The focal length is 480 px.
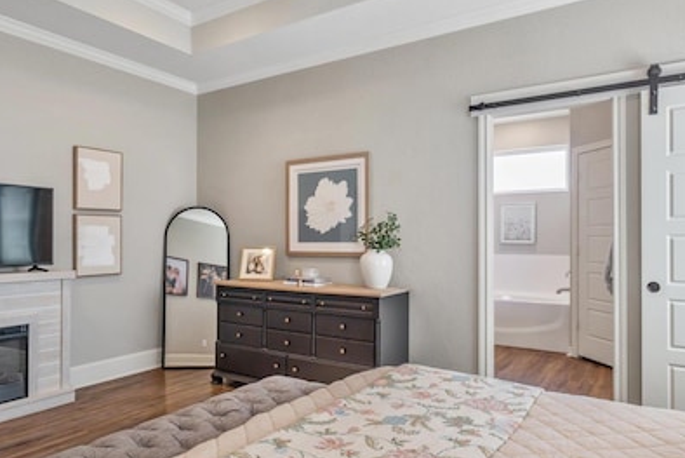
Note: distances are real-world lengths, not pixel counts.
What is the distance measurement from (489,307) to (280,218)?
2.02 m

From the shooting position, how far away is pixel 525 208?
251 inches

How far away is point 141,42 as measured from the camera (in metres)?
3.83

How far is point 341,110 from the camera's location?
4126 millimetres

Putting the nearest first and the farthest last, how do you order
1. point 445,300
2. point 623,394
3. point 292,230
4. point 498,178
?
point 623,394 < point 445,300 < point 292,230 < point 498,178

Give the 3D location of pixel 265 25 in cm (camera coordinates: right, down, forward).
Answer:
(-59, -154, 365)

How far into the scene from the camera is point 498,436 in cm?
149

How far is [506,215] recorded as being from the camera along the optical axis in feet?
21.2

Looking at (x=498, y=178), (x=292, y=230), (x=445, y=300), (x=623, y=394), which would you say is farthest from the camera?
(x=498, y=178)

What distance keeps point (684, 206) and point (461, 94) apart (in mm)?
1561

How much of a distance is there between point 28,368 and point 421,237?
302 cm

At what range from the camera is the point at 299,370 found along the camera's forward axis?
367 cm

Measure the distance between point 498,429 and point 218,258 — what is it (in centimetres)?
363

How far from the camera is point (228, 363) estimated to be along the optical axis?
13.2 ft

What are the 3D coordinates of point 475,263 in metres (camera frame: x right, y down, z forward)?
(0.95, 0.25, 3.50)

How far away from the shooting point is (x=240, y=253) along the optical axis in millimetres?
4684

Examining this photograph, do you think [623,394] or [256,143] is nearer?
[623,394]

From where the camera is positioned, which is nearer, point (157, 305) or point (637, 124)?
point (637, 124)

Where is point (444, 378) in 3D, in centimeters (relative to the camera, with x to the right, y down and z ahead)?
(44, 65, 211)

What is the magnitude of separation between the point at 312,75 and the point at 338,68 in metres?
0.27

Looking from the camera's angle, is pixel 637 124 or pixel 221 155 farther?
pixel 221 155

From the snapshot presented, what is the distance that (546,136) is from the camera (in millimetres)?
6217

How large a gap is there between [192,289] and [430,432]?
3.55 meters
